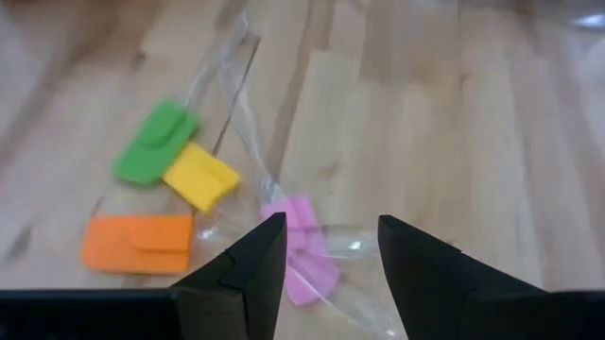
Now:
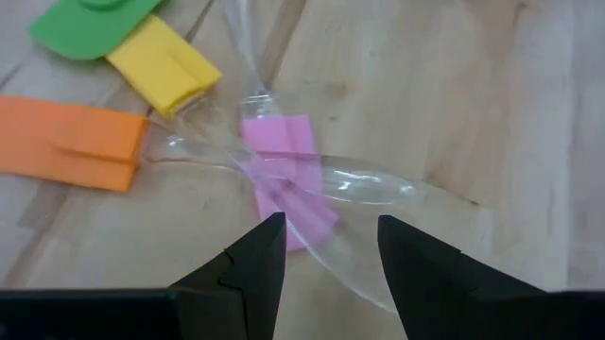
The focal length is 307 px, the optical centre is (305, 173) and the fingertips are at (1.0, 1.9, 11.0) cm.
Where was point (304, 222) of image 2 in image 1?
[316, 278]
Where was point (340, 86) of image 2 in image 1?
[330, 168]
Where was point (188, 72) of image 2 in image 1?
[218, 179]
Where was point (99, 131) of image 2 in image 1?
[163, 233]
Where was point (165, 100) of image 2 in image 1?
[205, 203]
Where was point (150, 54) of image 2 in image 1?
[191, 170]
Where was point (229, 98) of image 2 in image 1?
[249, 192]
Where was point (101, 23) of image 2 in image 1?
[157, 155]
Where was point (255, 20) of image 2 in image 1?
[260, 131]
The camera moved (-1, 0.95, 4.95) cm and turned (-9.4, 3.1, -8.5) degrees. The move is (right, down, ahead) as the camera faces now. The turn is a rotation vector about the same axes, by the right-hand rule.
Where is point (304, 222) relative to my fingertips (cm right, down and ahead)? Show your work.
Match in image 1: (316, 278)
Lens distortion: small
Corrected for the turn = (316, 278) rotated by (9.4, -3.1, 8.5) degrees = (288, 224)
Parallax in x = 288 − 304 = -16 px
Pixels from centre = 288 − 305 = -17 px
Depth = (focal length × move right − pixels from centre × move ahead) / parallax = (307 × (-1) − (-17) × 4.95) / (-16) = (-307 − (-84.15)) / (-16) = -222.85 / (-16) = 13.9 cm
Right of the camera = (x − centre x) × depth / focal length = (304 − 305) × 13.9 / 307 = 0.0 cm
Down from the camera = (y − centre y) × depth / focal length = (222 − 173) × 13.9 / 307 = 2.2 cm
From the fingertips = (right, down, depth) − fingertips = (0.0, 2.2, 13.9) − (1.0, 1.9, 11.0) = (-1.0, 0.3, 2.9) cm
If I closed now, would that point be between the fingertips? no
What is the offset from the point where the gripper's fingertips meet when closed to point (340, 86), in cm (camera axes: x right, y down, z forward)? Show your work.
Match in image 1: (330, 168)
Lens distortion: small
Corrected for the turn = (330, 168) rotated by (9.4, -3.1, 8.5) degrees = (318, 120)
Parallax in y = 120 − 86 = 34 px
Pixels from centre = 120 − 173 = -53 px
Depth = (focal length × move down − pixels from centre × move ahead) / parallax = (307 × 0.95 − (-53) × 4.95) / 34 = (291.65 − (-262.35)) / 34 = 554 / 34 = 16.3 cm
Right of the camera = (x − centre x) × depth / focal length = (340 − 305) × 16.3 / 307 = 1.9 cm
Down from the camera = (y − centre y) × depth / focal length = (86 − 173) × 16.3 / 307 = -4.6 cm
From the fingertips = (right, down, depth) − fingertips = (1.9, -4.6, 16.3) − (1.0, 1.9, 11.0) = (0.9, -6.5, 5.3) cm
If I closed now, would that point be between the fingertips? no
